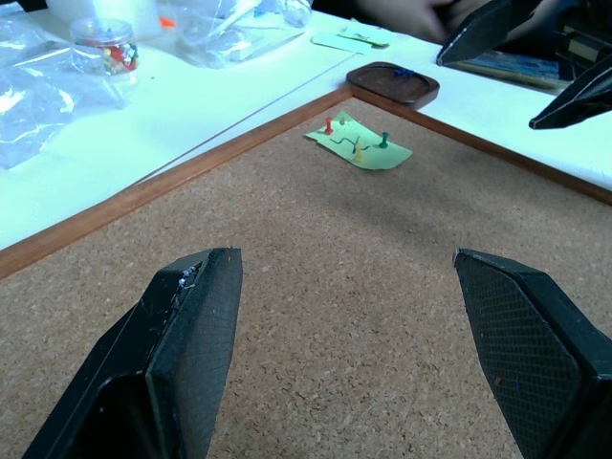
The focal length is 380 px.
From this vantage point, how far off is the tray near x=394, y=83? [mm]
410 millimeters
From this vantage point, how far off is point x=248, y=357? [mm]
172 millimeters
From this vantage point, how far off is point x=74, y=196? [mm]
250 millimeters
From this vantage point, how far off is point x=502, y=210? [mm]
268 millimeters
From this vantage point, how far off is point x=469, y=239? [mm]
243 millimeters
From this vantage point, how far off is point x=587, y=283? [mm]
223 millimeters
